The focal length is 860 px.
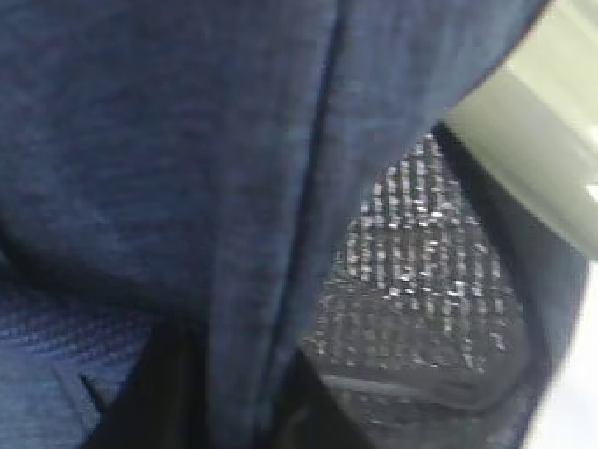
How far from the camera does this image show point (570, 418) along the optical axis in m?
0.353

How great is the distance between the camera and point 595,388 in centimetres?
35.3

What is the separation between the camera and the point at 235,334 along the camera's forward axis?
9.8 centimetres

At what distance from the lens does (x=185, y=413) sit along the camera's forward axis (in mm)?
94

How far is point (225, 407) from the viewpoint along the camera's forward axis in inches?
3.80

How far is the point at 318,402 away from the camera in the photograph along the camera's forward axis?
3.80 inches

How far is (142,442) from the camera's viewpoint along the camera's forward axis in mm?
87

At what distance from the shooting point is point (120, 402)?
95 mm
